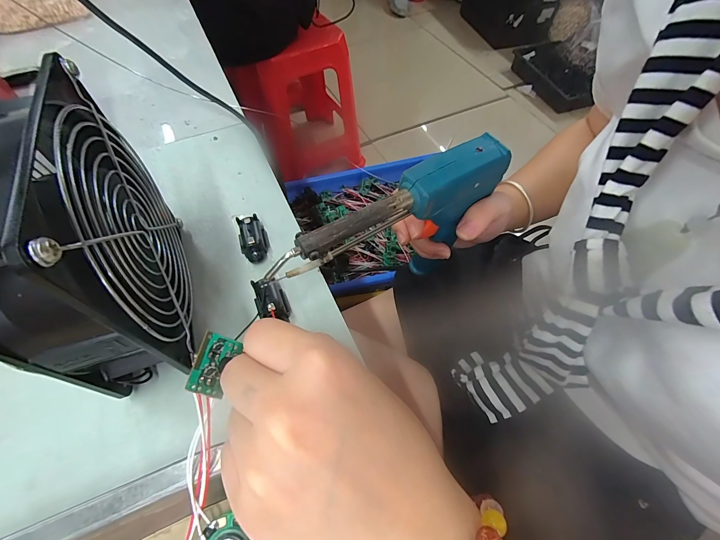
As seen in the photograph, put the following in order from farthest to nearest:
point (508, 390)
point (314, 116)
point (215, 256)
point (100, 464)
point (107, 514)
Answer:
point (314, 116) > point (508, 390) > point (215, 256) > point (100, 464) > point (107, 514)

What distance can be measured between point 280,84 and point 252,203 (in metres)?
0.876

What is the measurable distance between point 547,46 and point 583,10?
33.9cm

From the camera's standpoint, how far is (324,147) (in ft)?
4.070

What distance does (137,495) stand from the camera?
140mm

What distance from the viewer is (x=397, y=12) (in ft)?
6.815

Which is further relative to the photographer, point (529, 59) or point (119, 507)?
point (529, 59)

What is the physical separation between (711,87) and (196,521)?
0.315m

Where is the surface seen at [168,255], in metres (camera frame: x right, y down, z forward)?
(-0.108, -0.008, 0.182)

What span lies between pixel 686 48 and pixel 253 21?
38.18 inches

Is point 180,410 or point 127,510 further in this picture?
point 180,410

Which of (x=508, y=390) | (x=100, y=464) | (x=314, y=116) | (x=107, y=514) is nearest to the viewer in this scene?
(x=107, y=514)

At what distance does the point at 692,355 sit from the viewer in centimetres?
15.9

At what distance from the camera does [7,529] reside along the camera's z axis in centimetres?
15.0

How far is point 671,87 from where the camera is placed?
17.2cm

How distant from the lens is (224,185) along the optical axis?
10.40 inches

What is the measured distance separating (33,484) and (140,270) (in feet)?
0.387

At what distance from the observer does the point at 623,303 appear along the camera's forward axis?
0.184 meters

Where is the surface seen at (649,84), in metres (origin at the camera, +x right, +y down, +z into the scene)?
(0.159, -0.102, 0.178)

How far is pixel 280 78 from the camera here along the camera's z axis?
94.3cm

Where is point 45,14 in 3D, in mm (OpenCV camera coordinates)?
(-377, -307, 388)

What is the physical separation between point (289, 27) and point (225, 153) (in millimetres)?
881

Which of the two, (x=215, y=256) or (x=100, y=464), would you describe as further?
(x=215, y=256)
